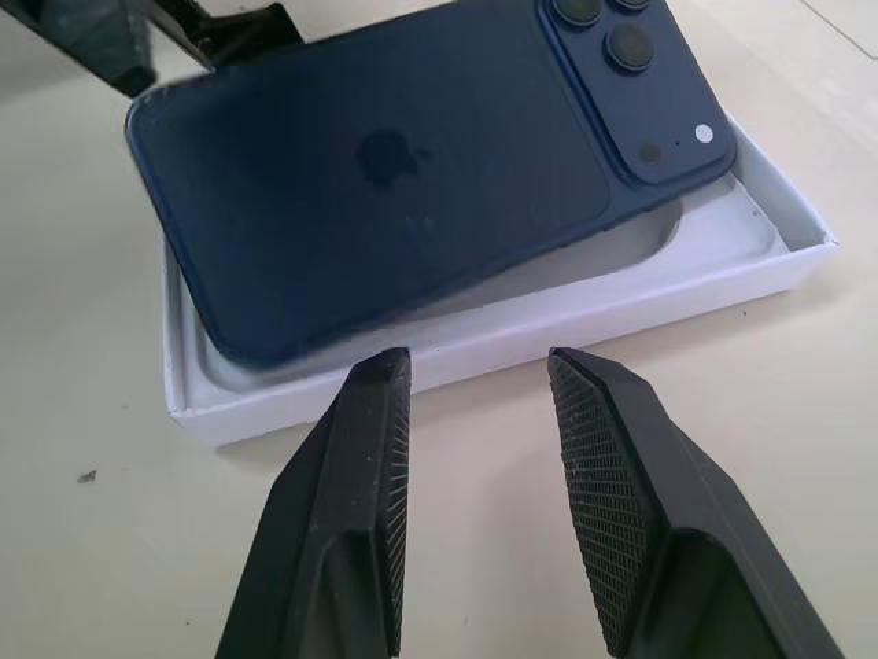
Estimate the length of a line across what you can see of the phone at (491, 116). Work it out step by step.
Real size ≈ 16.0 cm
Opposite edges: (171, 245), (683, 40)
Size in the image = √((683 − 171)² + (245 − 40)²) = 552 px
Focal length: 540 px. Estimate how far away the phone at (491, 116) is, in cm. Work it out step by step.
Distance from the camera = focal length × real size / size in the image = 540 × 16.0 / 552 = 15.7 cm
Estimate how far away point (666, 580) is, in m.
0.060
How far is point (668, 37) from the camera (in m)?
0.163
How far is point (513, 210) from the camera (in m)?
0.146
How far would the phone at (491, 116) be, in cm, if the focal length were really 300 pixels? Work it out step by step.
Distance from the camera = focal length × real size / size in the image = 300 × 16.0 / 552 = 8.7 cm
